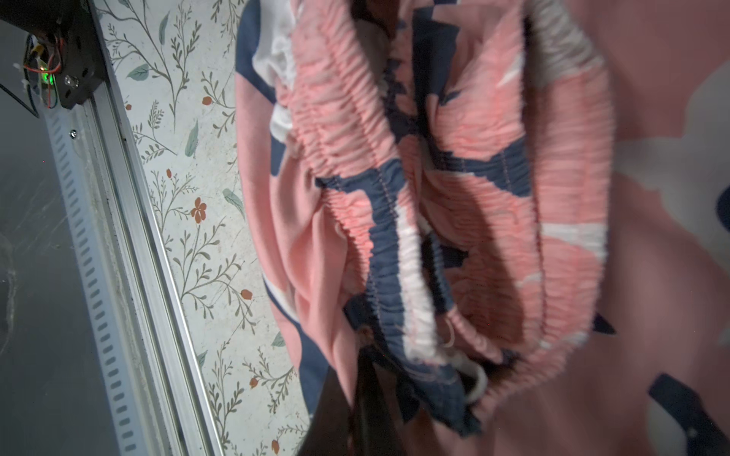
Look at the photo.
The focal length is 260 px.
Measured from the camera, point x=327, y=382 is 7 centimeters away.
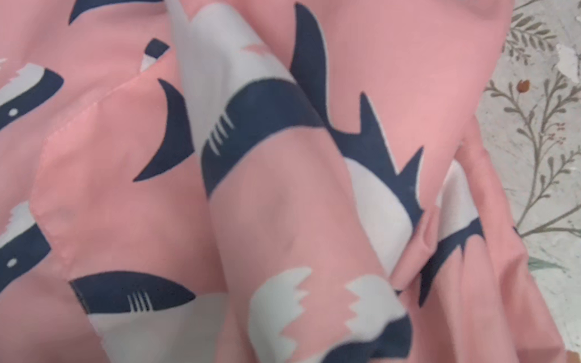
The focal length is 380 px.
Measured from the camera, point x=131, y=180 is 15 centimeters away.
